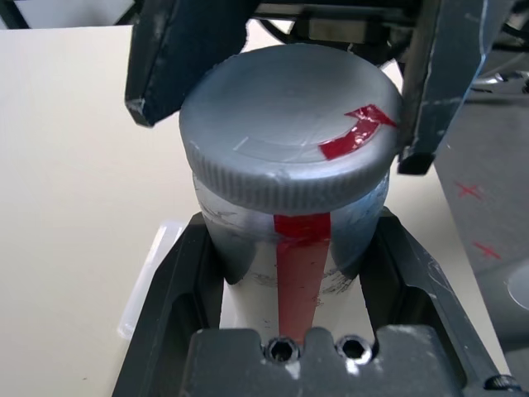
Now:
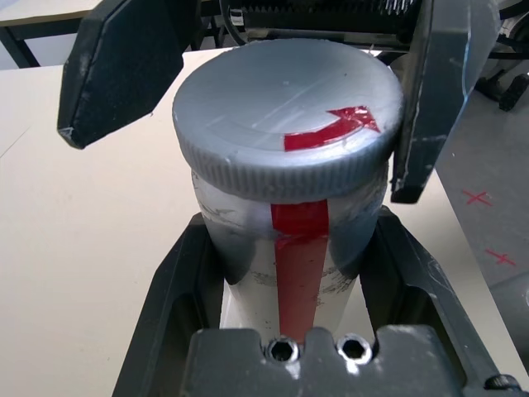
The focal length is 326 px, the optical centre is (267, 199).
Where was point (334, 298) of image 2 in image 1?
on the gripper
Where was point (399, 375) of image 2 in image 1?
on the gripper
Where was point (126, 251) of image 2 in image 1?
[118, 225]
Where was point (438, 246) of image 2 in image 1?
[430, 236]
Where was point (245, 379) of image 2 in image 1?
on the gripper
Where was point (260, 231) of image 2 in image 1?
on the gripper
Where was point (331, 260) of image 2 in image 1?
on the gripper
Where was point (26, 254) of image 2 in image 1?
[14, 224]
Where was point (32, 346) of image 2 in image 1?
[19, 316]
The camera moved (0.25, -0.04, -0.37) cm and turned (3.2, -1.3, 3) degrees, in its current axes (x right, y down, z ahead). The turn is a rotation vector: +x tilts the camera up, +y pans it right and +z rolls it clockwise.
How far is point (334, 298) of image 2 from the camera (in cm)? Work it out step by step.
Same point in image 1: it moves with the camera, so can't triangulate
Estimated depth ~ 11.6 cm
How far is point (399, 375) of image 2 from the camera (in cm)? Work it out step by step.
Same point in image 1: it moves with the camera, so can't triangulate
Estimated depth ~ 6.2 cm
